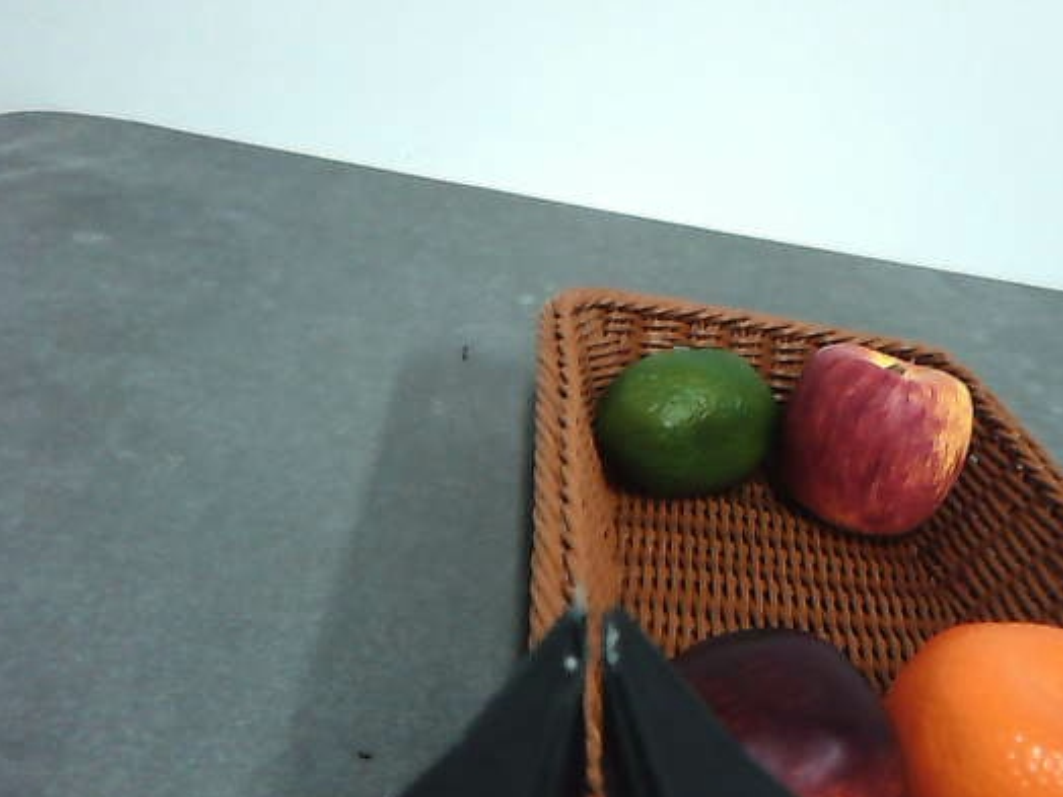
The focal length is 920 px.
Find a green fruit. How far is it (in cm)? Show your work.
Location: (686, 416)
Opposite edges: (685, 349), (685, 493)
Apparent size = 493 − 349 = 144 px
Actual size ≈ 5.6 cm
Depth = focal length × actual size ÷ apparent size = 920 × 5.6 ÷ 144 = 35.8 cm
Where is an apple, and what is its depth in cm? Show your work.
Location: (875, 422)
Opposite edges: (784, 416), (961, 469)
Apparent size = √((961 − 784)² + (469 − 416)²) = 185 px
Actual size ≈ 6.8 cm
Depth = focal length × actual size ÷ apparent size = 920 × 6.8 ÷ 185 = 33.8 cm
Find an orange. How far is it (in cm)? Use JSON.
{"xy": [1055, 771], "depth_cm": 20.9}
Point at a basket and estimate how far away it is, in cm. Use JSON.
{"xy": [1015, 548], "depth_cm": 33.5}
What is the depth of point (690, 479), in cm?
35.3
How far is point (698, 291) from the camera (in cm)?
61.7
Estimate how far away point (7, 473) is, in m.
0.325
